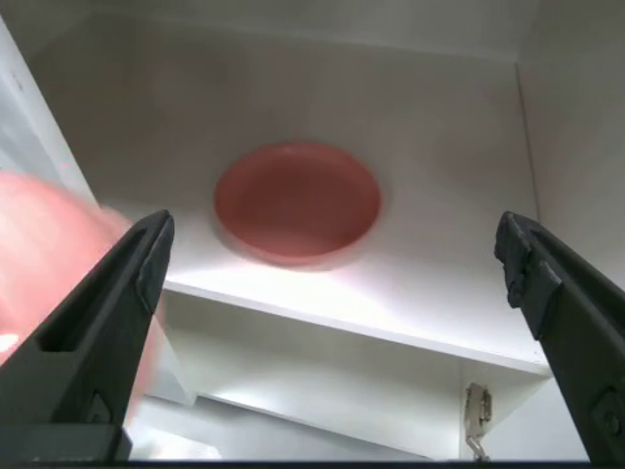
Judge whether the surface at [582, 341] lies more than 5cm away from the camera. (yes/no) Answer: Yes.
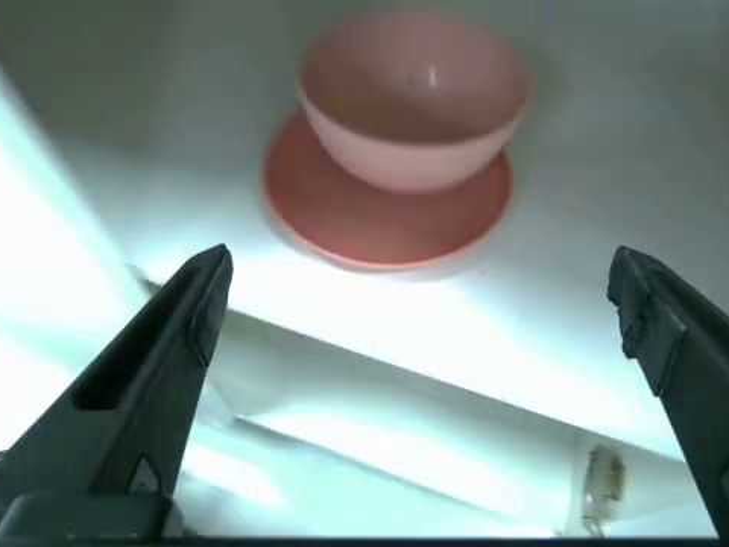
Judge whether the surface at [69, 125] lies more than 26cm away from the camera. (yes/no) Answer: Yes.
